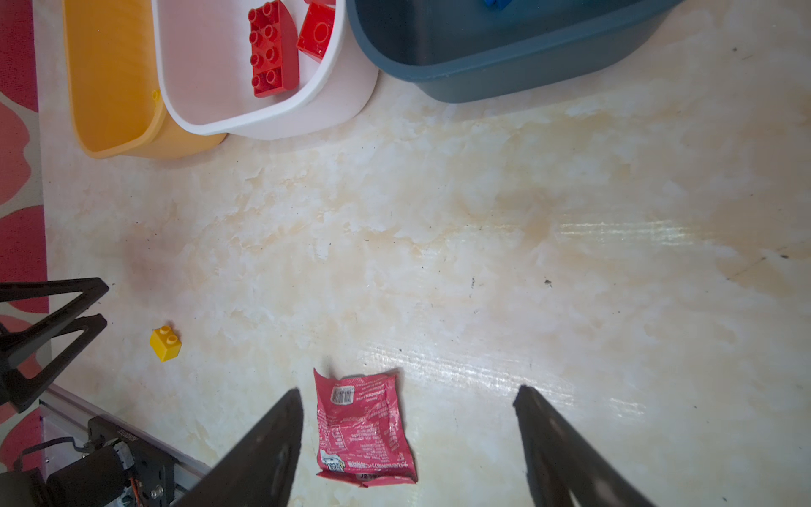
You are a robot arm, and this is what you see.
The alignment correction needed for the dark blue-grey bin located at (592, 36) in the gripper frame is 69 millimetres to the right and 104 millimetres up.
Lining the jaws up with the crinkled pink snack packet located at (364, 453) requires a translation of 32 millimetres to the left and 141 millimetres down.
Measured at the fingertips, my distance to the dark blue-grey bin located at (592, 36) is 140 millimetres.
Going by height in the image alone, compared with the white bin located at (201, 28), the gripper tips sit lower.
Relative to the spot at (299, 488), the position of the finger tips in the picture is higher.
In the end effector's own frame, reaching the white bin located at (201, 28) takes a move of 167 millimetres to the left, 129 millimetres up and 219 millimetres forward.
